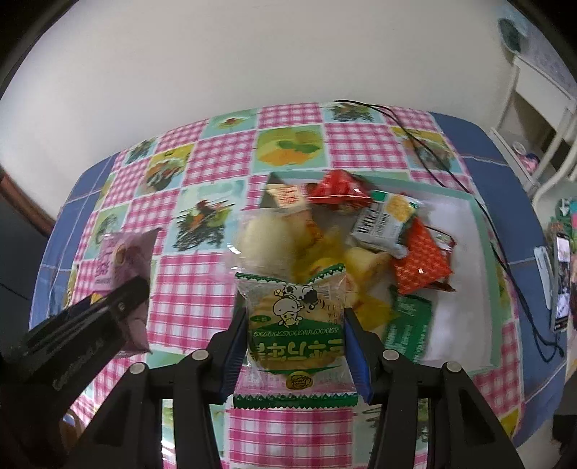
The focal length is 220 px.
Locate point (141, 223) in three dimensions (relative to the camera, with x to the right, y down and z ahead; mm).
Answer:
(-256, -52, 310)

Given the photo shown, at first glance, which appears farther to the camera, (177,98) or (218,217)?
(177,98)

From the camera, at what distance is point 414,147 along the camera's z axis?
0.307m

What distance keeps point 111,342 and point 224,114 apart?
0.492 meters

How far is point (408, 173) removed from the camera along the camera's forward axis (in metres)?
0.286

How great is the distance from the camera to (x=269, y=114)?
1.251 feet

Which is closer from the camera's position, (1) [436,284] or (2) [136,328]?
(2) [136,328]

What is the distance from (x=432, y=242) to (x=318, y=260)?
0.412 feet

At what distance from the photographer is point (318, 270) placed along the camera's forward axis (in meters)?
0.187

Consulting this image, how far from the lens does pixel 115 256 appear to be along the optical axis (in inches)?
4.72

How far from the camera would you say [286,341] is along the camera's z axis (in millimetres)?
102

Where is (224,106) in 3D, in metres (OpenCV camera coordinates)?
(-0.150, -0.327, 0.396)

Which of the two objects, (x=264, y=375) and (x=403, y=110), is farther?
(x=403, y=110)

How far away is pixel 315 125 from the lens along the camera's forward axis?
1.148 ft

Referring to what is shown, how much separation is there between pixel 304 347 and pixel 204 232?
0.232 m

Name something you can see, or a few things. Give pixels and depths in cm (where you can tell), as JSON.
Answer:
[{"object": "green cookie pack", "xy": [294, 325], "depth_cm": 10.5}, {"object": "dark green pack", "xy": [409, 325], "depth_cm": 17.8}, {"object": "grey-and-yellow pack", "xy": [386, 220], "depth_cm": 20.7}, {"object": "clear-wrapped pale round bun", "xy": [267, 245]}, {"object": "teal-rimmed tray", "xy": [483, 231]}]

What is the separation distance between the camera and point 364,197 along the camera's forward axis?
0.210 m

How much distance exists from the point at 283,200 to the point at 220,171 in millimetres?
157
